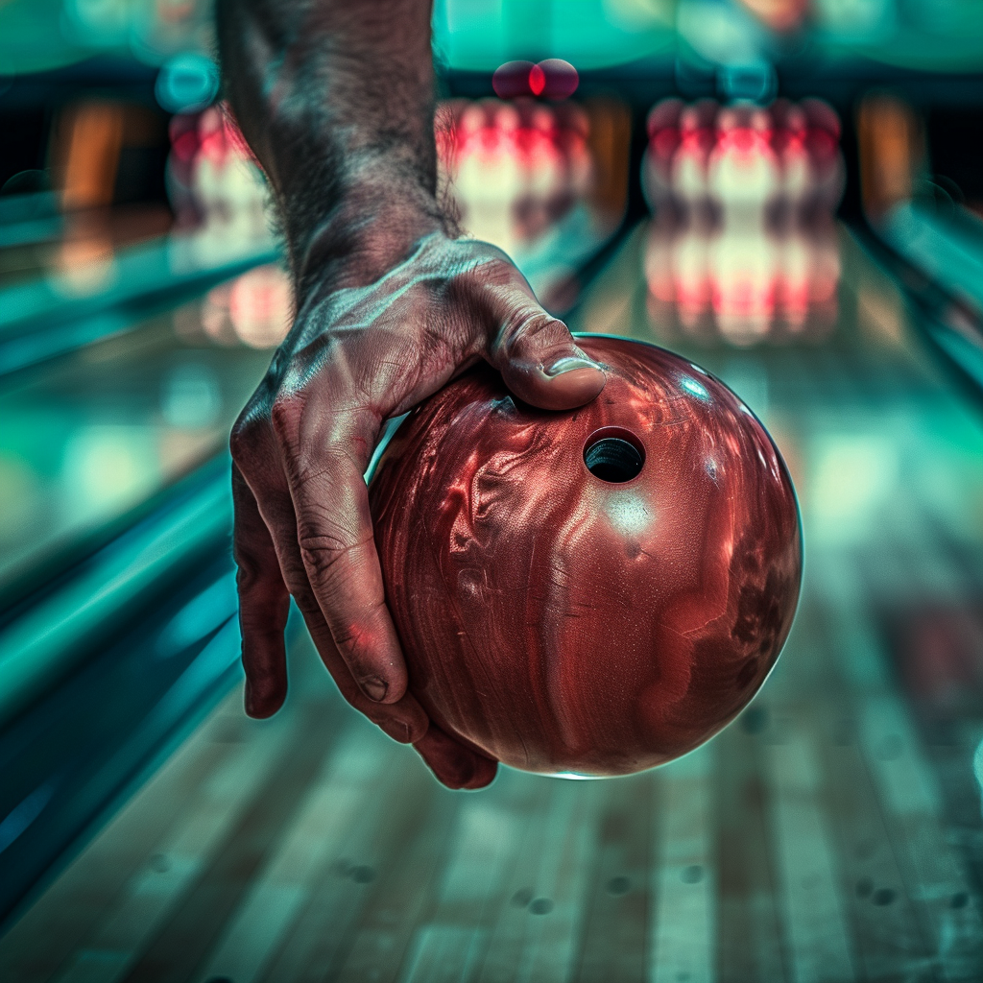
The estimated width of the bowling ball seen at (587,563) is 9 inches.
